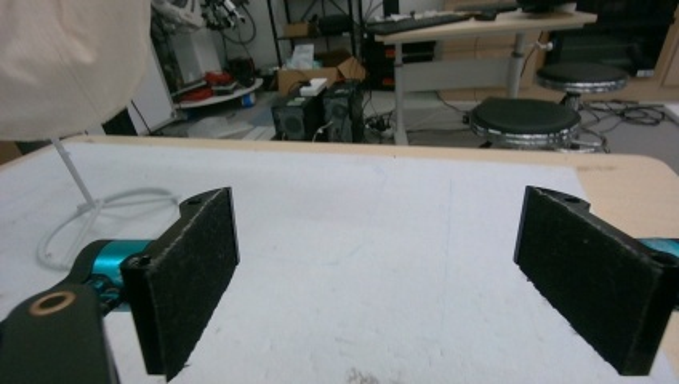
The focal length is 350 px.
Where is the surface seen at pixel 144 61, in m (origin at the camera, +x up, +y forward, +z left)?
(0.098, 0.261, 0.147)

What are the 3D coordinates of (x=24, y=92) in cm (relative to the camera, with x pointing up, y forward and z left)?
(6.0, 20.9, 19.0)

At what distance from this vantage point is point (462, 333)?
0.220 metres

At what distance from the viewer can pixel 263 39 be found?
10.758ft

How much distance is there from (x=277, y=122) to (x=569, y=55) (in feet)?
6.436

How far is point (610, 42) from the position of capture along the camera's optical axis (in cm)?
215.9

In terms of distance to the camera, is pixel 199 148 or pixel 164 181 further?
pixel 199 148

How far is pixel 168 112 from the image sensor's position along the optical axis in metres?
2.659

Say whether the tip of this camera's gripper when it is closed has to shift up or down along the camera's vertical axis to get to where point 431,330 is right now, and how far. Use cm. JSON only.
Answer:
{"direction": "down", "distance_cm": 8.4}

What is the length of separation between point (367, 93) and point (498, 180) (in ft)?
8.555

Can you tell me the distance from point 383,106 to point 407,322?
252.3 centimetres

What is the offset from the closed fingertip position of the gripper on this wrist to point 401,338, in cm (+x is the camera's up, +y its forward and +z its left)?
(-8.8, 10.9, -3.0)

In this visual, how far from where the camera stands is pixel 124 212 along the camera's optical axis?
0.393m

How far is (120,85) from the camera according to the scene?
0.247 meters

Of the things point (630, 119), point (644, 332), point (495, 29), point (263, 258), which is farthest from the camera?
point (630, 119)

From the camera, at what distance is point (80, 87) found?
22.5 centimetres

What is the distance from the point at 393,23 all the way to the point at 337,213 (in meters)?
1.359

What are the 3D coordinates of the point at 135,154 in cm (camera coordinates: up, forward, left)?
(5.8, 54.2, 32.0)

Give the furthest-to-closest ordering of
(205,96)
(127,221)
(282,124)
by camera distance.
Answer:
(205,96), (282,124), (127,221)

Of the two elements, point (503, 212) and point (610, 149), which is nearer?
point (503, 212)

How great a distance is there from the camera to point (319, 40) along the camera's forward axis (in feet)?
10.070

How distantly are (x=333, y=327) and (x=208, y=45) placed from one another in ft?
10.801

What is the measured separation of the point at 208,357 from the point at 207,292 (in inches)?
6.82

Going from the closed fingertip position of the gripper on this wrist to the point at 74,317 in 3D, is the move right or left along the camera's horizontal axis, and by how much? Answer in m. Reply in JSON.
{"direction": "left", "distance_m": 0.050}

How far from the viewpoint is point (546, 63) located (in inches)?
87.87

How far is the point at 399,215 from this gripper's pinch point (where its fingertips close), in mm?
229
